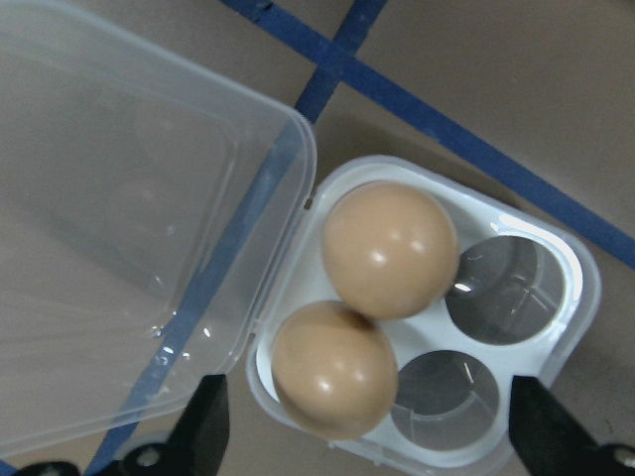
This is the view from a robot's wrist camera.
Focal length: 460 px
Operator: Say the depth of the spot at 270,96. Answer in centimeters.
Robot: Close to 17.4 centimeters.
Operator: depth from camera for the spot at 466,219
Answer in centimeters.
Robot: Estimated at 15.2 centimeters.
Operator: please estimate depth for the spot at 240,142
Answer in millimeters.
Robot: It's 177 millimeters away.
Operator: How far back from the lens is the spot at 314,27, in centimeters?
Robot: Looks like 16.9 centimeters.
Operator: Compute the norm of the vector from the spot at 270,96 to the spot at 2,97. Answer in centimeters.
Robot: 10.2 centimeters
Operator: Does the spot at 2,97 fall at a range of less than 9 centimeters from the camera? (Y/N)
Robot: N
